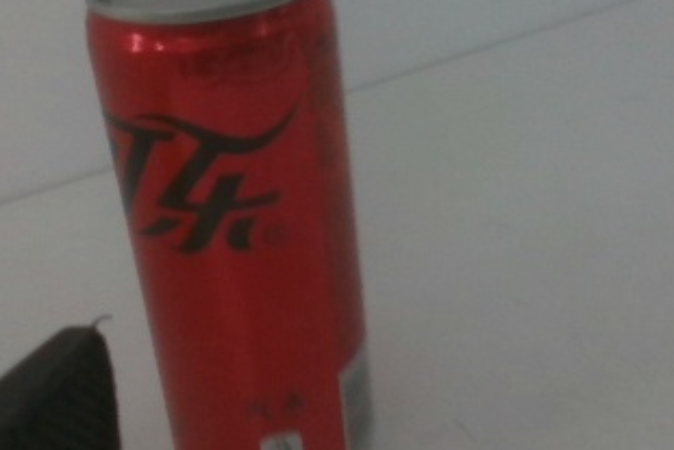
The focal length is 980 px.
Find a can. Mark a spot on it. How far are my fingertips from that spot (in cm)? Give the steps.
Where the fingertips would meet: pixel (417, 379), depth ~ 11.9 cm
Can: pixel (238, 216), depth ~ 21.6 cm
Ahead = object depth - fingertip depth = 21.6 - 11.9 = 9.7 cm
Right of the fingertips ~ -3.6 cm
Down from the fingertips ~ -1.2 cm
Straight-line distance = sqrt(ahead**2 + right**2 + down**2) = sqrt(9.7**2 + (-3.6)**2 + (-1.2)**2) = 10.4 cm
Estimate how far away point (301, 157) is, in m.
0.217
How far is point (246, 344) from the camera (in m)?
0.235
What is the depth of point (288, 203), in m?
0.219
